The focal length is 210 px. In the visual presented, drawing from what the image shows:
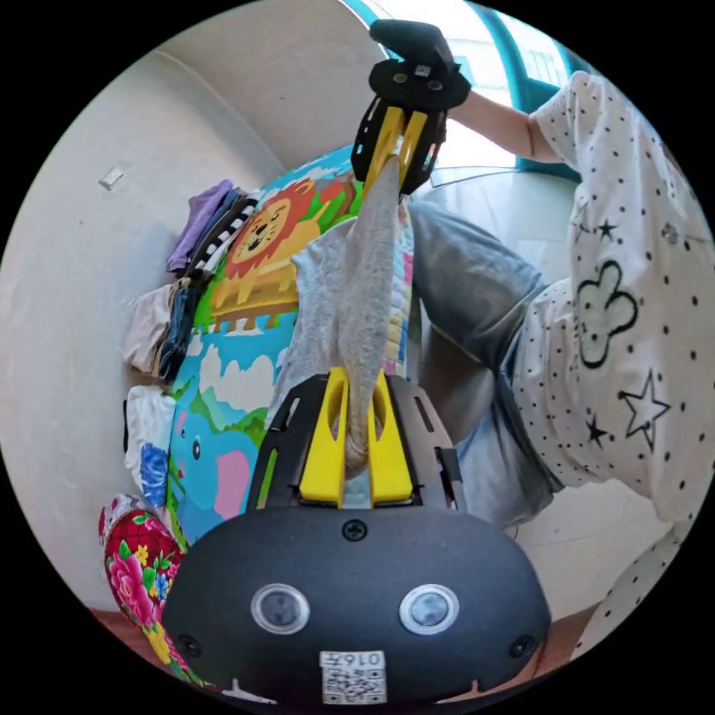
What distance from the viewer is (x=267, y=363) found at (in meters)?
0.345

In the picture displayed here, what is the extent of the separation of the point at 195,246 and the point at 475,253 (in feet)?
2.791

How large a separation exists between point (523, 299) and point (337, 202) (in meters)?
0.458

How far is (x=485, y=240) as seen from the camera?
363 millimetres

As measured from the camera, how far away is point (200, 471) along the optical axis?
367 mm

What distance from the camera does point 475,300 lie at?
406 millimetres

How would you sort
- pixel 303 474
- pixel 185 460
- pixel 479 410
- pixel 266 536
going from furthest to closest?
1. pixel 479 410
2. pixel 185 460
3. pixel 303 474
4. pixel 266 536

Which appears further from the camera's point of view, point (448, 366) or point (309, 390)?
point (448, 366)

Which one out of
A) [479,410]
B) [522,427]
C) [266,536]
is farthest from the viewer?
[479,410]

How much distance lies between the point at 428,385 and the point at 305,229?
27.06 inches

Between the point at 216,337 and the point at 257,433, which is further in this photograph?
the point at 216,337

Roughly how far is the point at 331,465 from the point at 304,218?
1.773 feet

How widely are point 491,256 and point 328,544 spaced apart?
512 mm

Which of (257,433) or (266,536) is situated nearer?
(266,536)

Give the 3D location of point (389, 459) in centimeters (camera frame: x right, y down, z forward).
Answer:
(1.1, 3.4, 7.0)

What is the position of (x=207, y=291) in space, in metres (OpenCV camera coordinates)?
(-0.517, -0.248, 0.576)

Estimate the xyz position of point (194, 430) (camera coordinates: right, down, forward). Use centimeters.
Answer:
(-41.1, 16.5, 41.1)

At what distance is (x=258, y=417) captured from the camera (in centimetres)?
32.5

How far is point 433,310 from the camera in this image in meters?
0.515

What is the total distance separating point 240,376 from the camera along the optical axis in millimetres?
371

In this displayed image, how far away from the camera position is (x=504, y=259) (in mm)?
352

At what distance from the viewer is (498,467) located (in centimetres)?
29.5

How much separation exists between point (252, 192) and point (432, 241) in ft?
2.324
